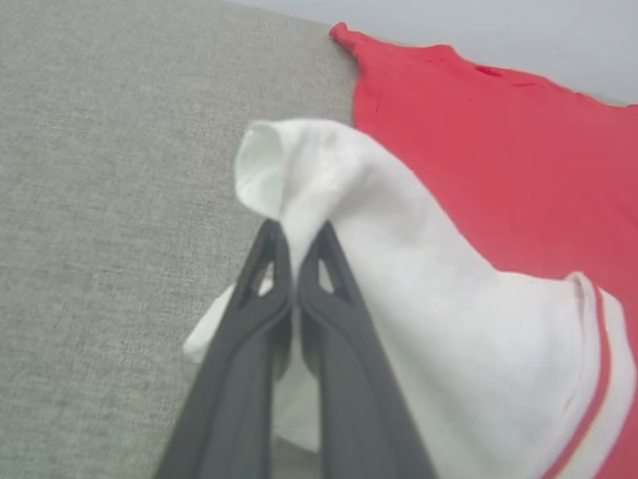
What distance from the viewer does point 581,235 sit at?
0.280 meters

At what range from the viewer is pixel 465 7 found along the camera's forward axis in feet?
1.903

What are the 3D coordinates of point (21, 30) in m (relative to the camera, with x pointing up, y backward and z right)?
(0.122, -0.274, -0.175)

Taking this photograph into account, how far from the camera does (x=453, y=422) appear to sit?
0.408 feet

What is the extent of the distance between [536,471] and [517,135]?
266 millimetres

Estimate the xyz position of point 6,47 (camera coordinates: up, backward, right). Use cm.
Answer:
(10.5, -25.8, -17.3)

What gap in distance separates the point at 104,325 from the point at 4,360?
31 mm

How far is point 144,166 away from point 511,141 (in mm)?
243

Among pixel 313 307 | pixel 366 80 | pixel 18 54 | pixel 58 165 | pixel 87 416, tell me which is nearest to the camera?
pixel 313 307

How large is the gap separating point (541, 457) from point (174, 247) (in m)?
0.142

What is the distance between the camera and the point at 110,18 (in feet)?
1.028

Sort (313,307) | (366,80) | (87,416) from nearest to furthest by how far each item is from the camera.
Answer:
1. (313,307)
2. (87,416)
3. (366,80)

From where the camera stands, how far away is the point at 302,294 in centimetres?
8.1

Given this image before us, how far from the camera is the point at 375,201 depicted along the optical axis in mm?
104

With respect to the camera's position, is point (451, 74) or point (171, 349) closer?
point (171, 349)

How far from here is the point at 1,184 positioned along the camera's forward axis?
0.638 feet

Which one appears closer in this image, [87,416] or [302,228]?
[302,228]

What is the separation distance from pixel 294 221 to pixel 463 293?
0.051 meters

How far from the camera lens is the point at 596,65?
0.642 meters

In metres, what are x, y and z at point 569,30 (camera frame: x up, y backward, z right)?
(0.266, -0.606, 0.318)

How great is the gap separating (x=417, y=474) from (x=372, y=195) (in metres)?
0.055

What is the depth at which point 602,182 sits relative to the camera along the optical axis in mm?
327

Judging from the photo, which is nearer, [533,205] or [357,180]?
[357,180]
